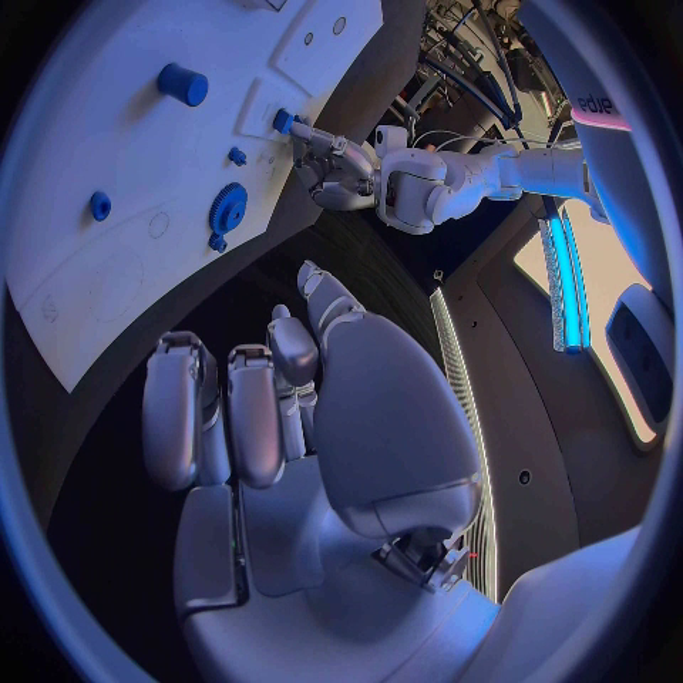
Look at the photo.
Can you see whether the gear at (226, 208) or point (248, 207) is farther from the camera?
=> point (248, 207)
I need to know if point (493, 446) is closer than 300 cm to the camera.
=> yes
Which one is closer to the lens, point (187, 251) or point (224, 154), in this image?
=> point (224, 154)
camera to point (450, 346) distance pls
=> about 198.9 cm
